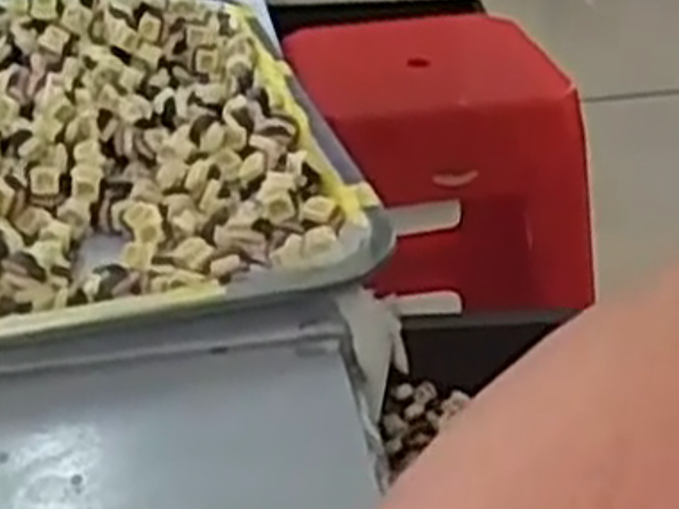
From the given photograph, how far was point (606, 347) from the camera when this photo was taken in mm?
282

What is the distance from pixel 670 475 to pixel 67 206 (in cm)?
33.0

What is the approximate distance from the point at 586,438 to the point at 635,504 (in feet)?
0.051

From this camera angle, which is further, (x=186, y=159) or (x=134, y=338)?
(x=186, y=159)

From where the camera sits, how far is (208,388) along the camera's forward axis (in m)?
0.448

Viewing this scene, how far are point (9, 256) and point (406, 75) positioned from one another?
3.771ft

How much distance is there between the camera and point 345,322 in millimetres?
466

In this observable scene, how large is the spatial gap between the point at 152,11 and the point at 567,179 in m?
0.804

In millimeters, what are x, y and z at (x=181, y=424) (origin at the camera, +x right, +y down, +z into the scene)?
(-52, 56, 429)

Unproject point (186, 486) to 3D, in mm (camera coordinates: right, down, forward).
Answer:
(-47, 72, 401)

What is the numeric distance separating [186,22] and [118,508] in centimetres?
36.6

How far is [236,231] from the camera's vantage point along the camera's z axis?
500 mm

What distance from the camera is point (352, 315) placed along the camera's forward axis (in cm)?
46.8

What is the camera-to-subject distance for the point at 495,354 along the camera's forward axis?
894 millimetres

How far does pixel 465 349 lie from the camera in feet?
2.924

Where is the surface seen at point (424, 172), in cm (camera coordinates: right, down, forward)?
(9.2, -8.9, 142.9)

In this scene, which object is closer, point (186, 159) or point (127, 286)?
point (127, 286)

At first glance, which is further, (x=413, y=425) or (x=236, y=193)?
(x=413, y=425)

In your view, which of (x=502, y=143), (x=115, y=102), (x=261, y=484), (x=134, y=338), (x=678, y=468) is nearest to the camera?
(x=678, y=468)

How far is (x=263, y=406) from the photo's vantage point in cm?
43.8

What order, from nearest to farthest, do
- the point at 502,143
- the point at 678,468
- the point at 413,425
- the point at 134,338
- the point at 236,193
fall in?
1. the point at 678,468
2. the point at 134,338
3. the point at 236,193
4. the point at 413,425
5. the point at 502,143

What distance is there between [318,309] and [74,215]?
0.125m

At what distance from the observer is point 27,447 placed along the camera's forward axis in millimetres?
418
